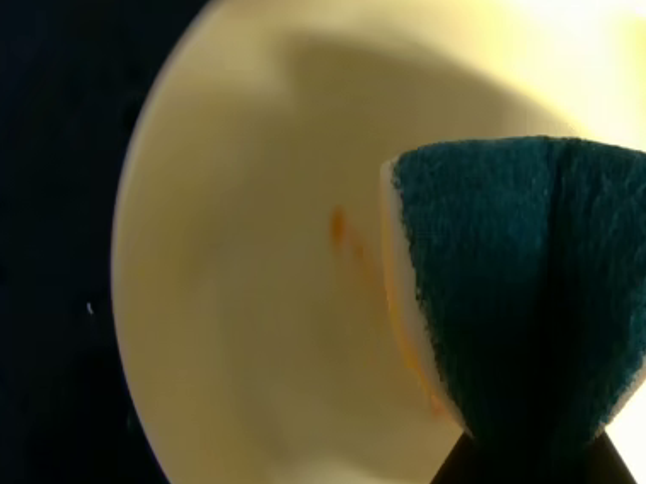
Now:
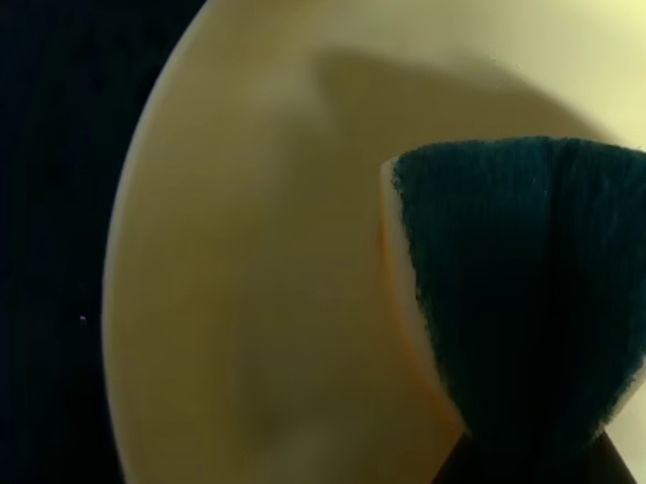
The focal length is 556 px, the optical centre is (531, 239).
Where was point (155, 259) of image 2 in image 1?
[154, 260]
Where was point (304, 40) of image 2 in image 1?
[261, 79]
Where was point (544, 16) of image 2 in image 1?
[460, 45]
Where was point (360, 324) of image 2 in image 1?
[322, 303]
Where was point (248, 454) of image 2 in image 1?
[237, 410]
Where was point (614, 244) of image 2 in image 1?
moved
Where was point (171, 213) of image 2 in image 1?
[163, 224]
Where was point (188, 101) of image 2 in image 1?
[171, 134]
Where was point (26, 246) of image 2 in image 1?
[49, 256]
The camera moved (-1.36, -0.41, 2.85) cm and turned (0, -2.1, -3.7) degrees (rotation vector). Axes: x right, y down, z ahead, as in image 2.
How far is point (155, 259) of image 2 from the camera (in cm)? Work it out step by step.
In image 1: (154, 260)
Lens distortion: small
Without the rotation = (154, 260) rotated by (0, 2.1, 3.7) degrees = (182, 236)
Parallax in x = 182 - 155 = 27 px
Pixels from centre = 182 - 531 = -349 px
Depth = (focal length · move right - pixels from centre · move ahead) / parallax = (556 · (-1.36) - (-349) · 2.85) / 27 = (-756.16 - (-994.65)) / 27 = 238.49 / 27 = 8.8 cm
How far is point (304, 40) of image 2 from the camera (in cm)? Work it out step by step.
In image 1: (261, 79)
Lens distortion: small
Without the rotation = (261, 79) rotated by (0, 2.1, 3.7) degrees = (296, 65)
Parallax in y = 65 - 40 = 25 px
Pixels from centre = 65 - 239 = -174 px
Depth = (focal length · move down - pixels from centre · move ahead) / parallax = (556 · (-0.41) - (-174) · 2.85) / 25 = (-227.96 - (-495.9)) / 25 = 267.94 / 25 = 10.7 cm
